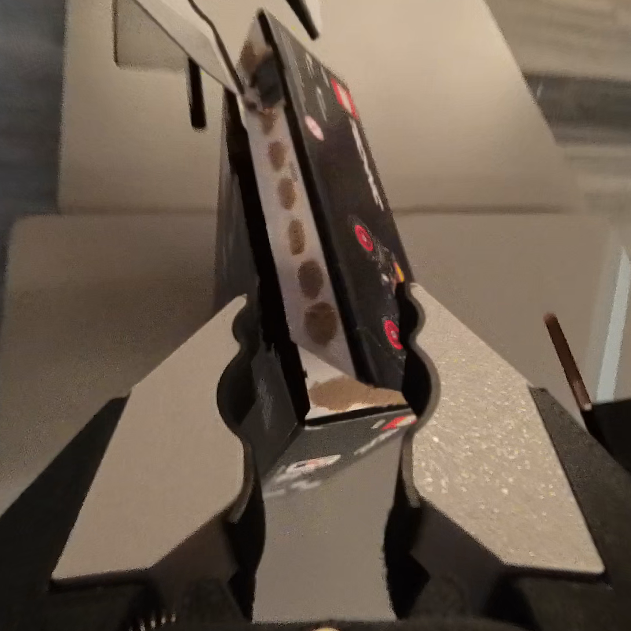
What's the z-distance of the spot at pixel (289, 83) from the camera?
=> ~0.200 m
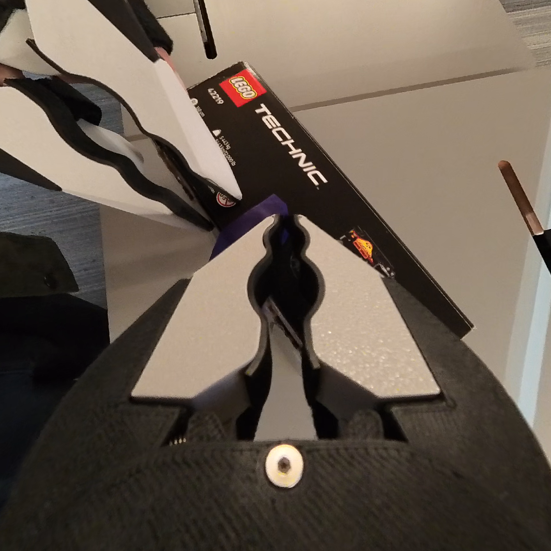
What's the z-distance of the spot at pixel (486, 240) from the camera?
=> ~0.421 m
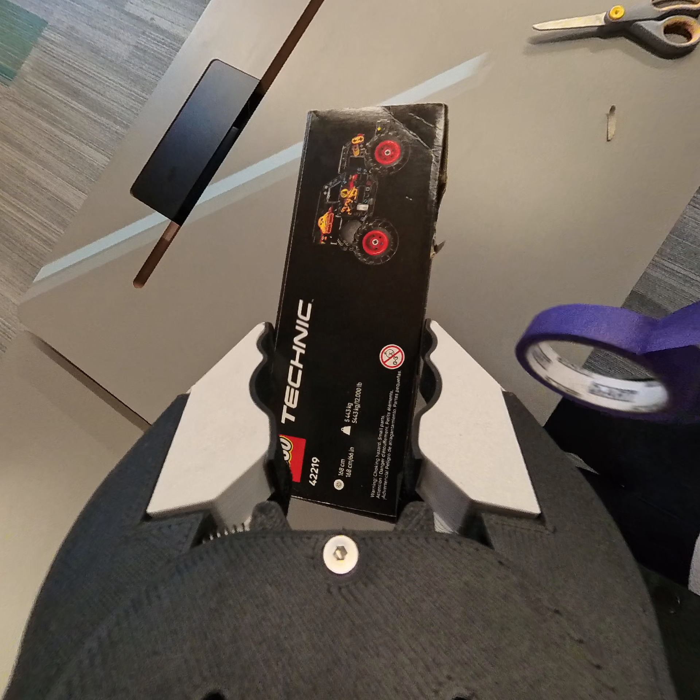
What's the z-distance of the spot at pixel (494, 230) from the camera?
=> ~0.388 m
